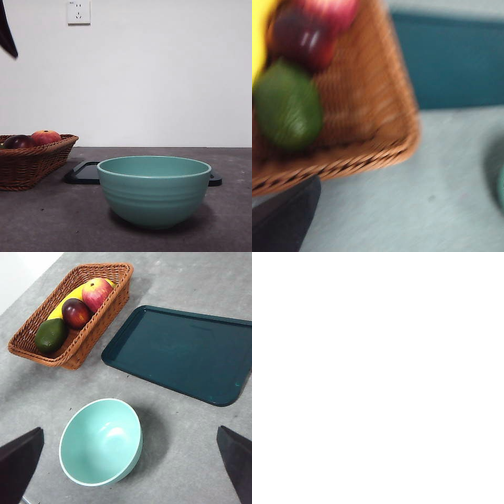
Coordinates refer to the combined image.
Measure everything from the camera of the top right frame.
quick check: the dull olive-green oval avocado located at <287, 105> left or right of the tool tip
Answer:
Left
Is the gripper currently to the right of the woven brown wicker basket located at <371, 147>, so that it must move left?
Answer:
Yep
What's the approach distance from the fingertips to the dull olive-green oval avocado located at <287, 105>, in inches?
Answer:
4.4 in
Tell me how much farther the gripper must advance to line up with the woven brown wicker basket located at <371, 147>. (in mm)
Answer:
124 mm
